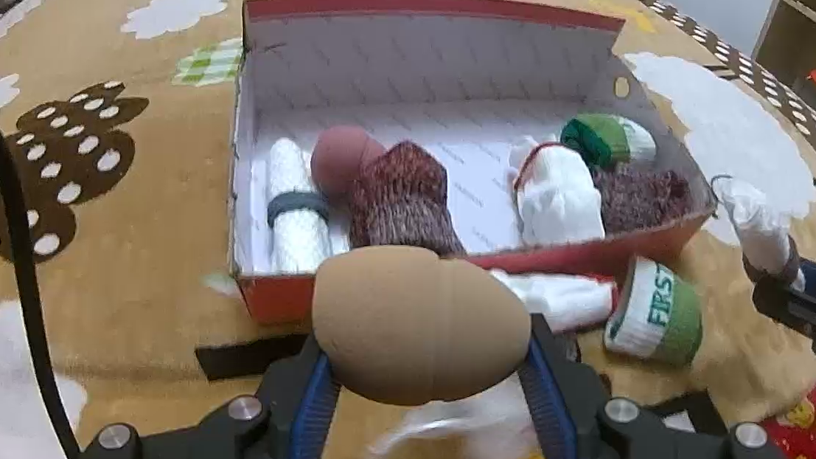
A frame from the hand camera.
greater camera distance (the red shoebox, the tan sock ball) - the red shoebox
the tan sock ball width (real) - 3.6 centimetres
